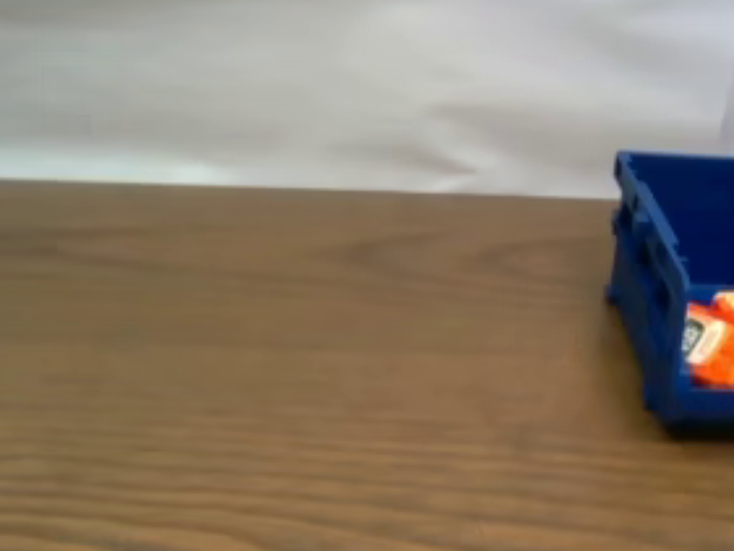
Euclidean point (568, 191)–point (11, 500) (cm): 40.3
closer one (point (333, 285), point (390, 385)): point (390, 385)
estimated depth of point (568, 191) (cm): 59.1
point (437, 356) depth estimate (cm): 42.6
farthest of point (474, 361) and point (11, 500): point (474, 361)
